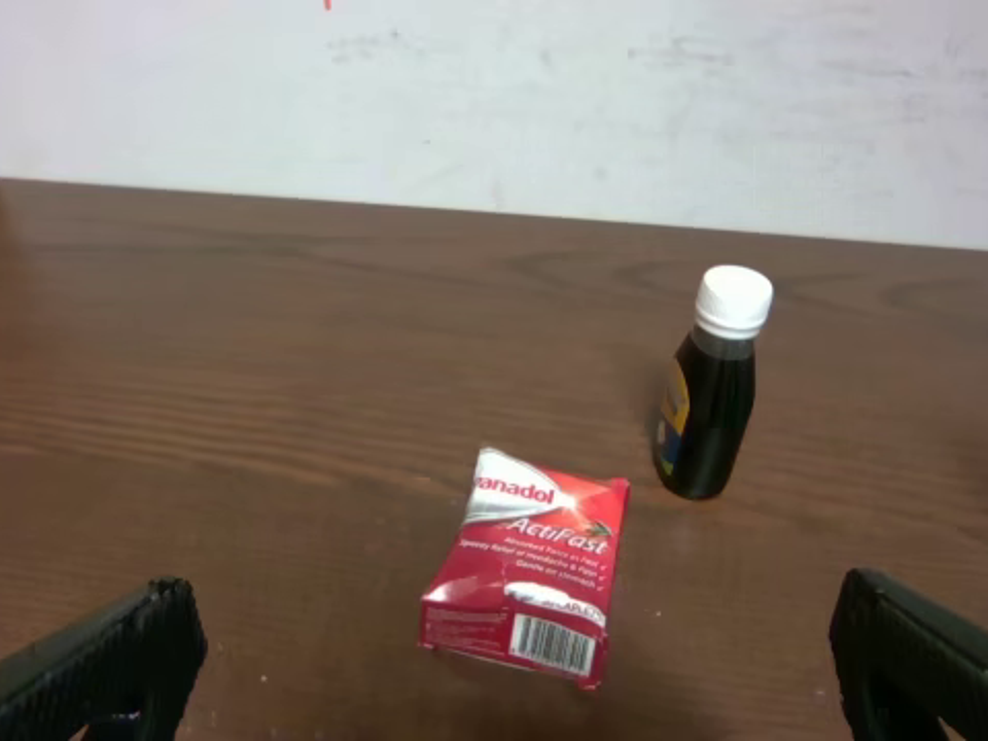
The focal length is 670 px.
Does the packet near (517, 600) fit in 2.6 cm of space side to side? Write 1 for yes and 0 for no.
0
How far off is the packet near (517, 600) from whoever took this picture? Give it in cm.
24.2 cm or so.
